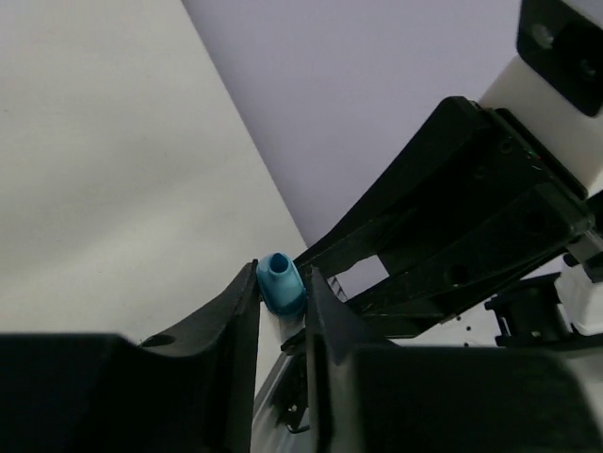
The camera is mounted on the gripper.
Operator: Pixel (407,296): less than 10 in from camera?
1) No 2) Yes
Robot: 2
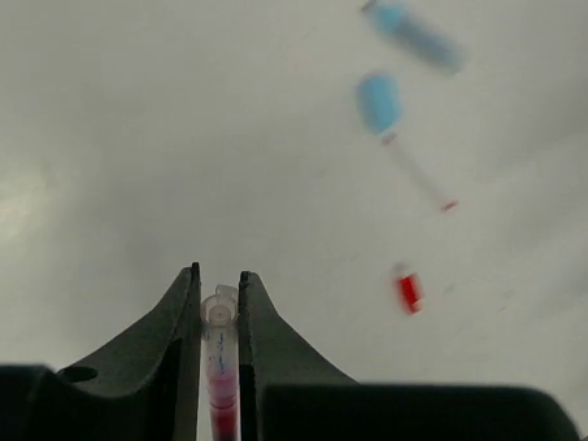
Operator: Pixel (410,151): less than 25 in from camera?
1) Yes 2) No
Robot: 1
